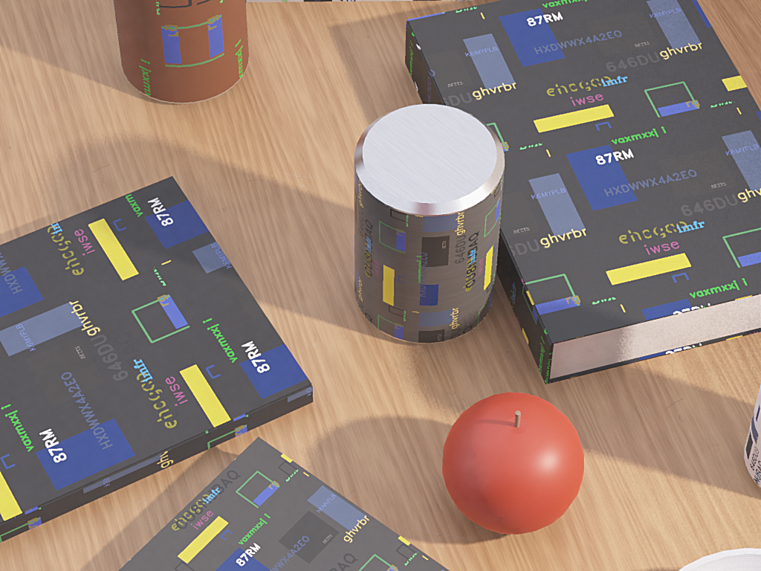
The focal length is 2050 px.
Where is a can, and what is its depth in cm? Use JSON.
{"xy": [426, 222], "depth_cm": 98.7}
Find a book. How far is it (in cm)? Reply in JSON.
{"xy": [609, 171], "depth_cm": 109.8}
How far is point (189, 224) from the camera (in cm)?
109.8
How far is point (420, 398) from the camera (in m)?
1.045
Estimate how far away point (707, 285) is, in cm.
104.8
